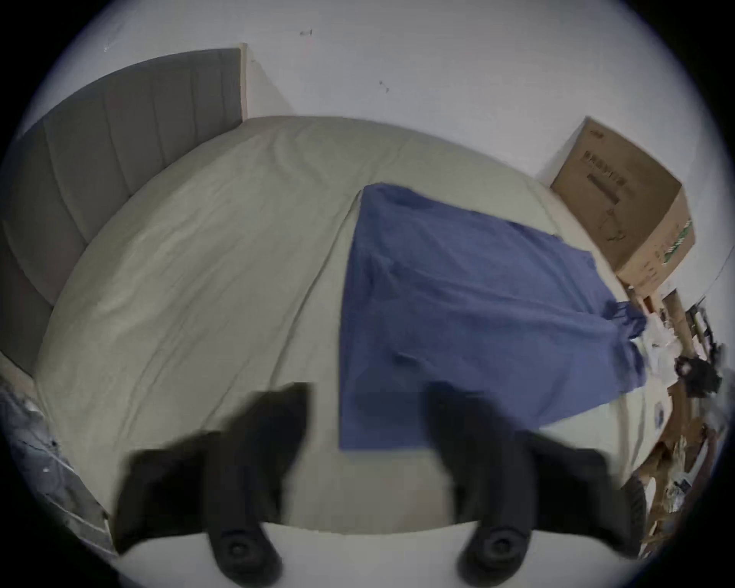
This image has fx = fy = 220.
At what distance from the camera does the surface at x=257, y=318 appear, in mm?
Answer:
177 millimeters
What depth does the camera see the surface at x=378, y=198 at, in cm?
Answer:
30.0 centimeters
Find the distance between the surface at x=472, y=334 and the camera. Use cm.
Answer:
19.9 centimeters
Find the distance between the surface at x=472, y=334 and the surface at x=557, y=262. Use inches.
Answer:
11.4 inches
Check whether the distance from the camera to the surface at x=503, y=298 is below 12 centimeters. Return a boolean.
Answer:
false
